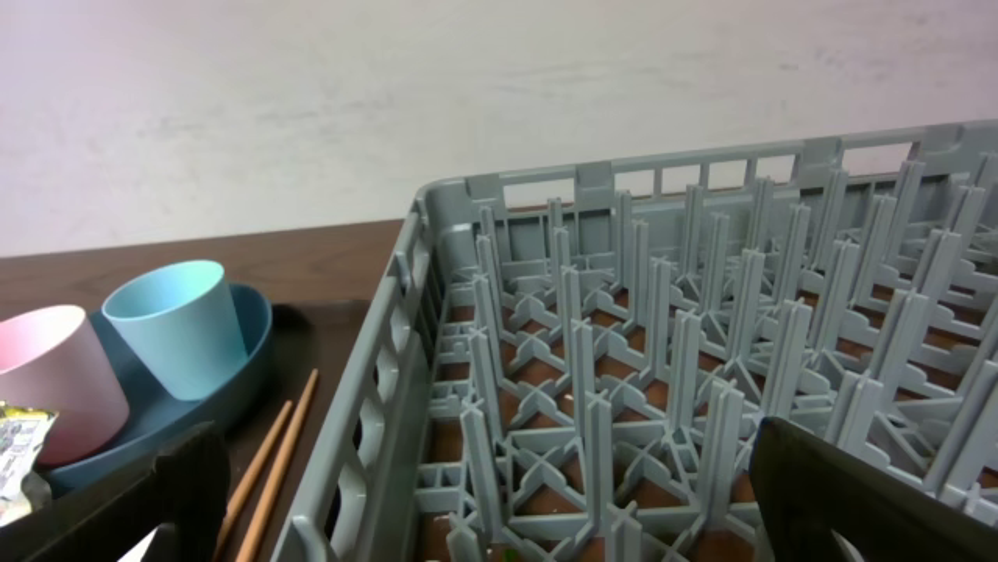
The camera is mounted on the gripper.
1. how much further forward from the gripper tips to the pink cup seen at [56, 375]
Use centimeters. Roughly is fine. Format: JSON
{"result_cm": 18}
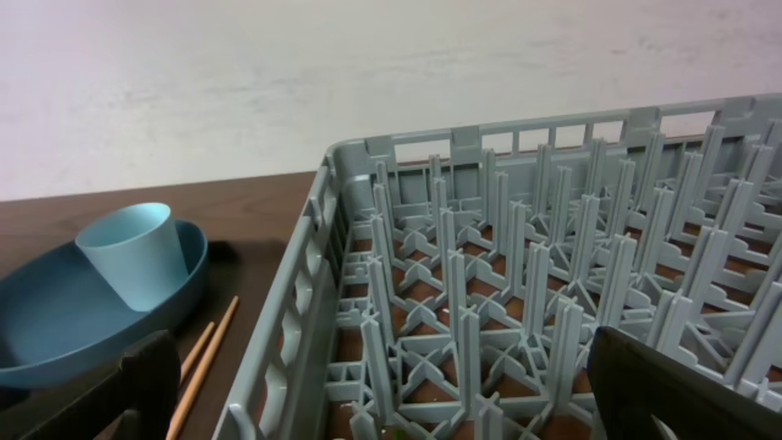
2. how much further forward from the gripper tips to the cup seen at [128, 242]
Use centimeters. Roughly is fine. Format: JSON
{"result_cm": 21}
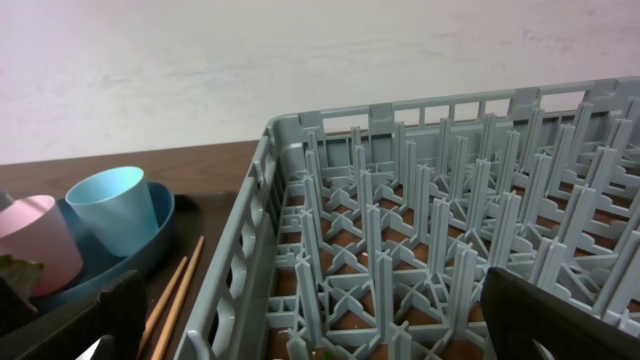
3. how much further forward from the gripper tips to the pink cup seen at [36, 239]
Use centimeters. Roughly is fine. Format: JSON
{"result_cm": 18}
